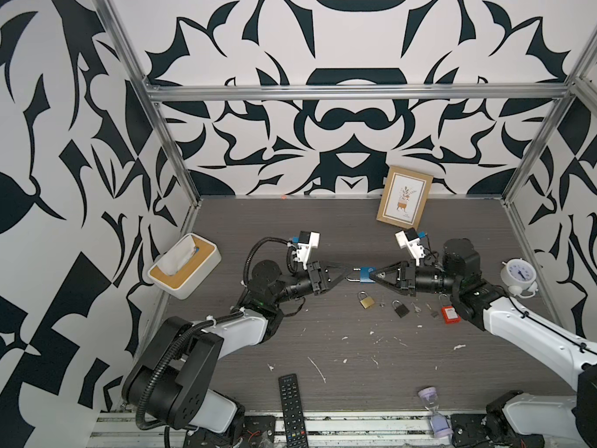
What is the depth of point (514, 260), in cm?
101.7
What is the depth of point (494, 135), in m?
1.092
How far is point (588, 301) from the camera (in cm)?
90.4
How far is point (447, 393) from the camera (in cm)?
81.3
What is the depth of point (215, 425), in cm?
60.7
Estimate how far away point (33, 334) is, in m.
0.608
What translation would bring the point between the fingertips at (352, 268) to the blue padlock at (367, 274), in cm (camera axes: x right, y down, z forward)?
3.4, 1.3, -1.4
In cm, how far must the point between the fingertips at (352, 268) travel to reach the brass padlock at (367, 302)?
25.3
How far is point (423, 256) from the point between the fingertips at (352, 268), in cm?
16.1
